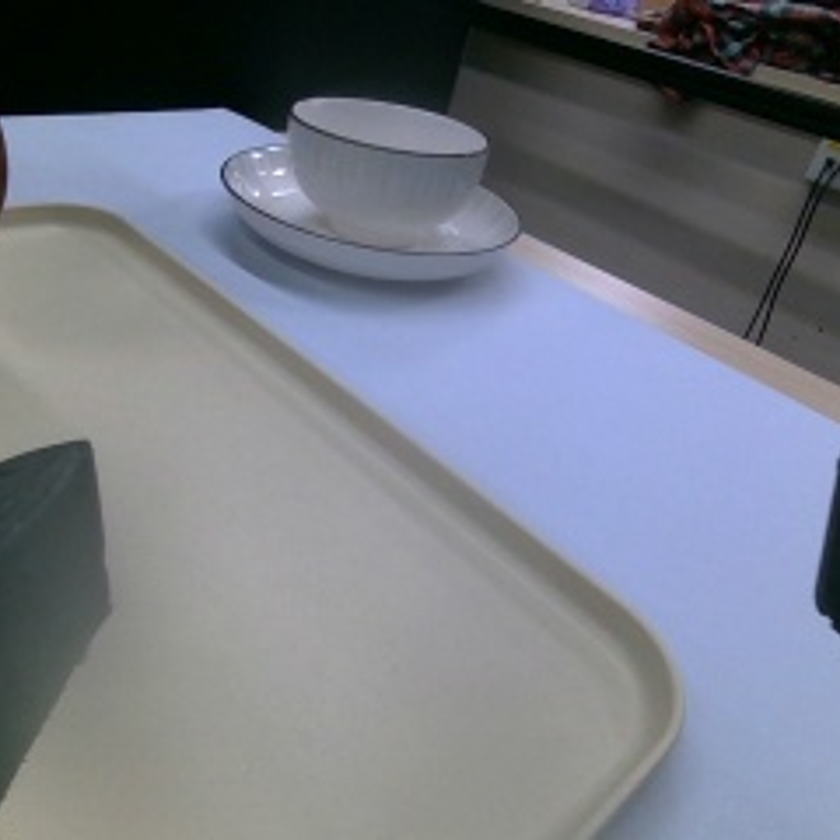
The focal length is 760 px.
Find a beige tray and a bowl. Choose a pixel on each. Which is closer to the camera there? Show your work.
Beige tray: at (362, 673), depth: about 20.7 cm
Bowl: at (386, 159), depth: about 38.7 cm
Comparison: 20.7 < 38.7
Closer to the camera: beige tray
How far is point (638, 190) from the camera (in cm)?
156.1
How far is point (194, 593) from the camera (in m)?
0.219
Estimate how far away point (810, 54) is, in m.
1.297
